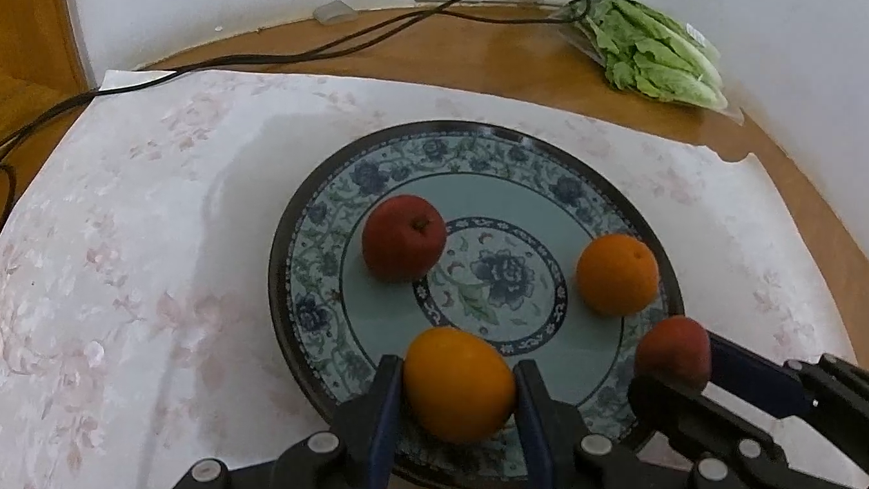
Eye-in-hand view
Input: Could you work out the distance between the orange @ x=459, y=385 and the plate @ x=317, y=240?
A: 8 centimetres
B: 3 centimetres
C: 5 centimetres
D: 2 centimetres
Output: A
